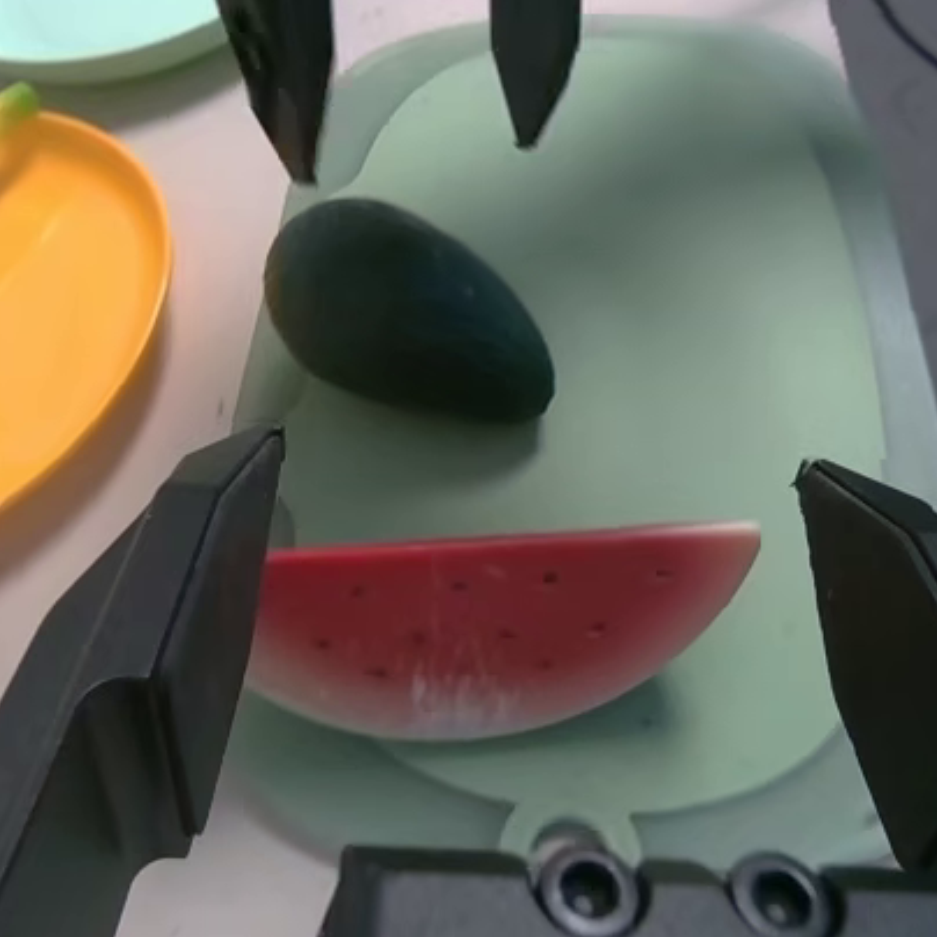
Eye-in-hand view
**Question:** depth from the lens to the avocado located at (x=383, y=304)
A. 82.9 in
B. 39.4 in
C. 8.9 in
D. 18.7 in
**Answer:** C.

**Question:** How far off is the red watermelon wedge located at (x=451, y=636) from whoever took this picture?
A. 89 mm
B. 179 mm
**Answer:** B.

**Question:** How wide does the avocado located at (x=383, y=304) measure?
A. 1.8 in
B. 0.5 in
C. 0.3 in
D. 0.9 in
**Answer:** A.

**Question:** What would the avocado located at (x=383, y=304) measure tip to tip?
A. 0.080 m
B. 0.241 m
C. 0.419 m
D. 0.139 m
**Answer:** A.

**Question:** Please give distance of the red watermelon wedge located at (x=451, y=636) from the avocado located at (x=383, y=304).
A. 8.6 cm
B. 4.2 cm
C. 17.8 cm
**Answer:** A.

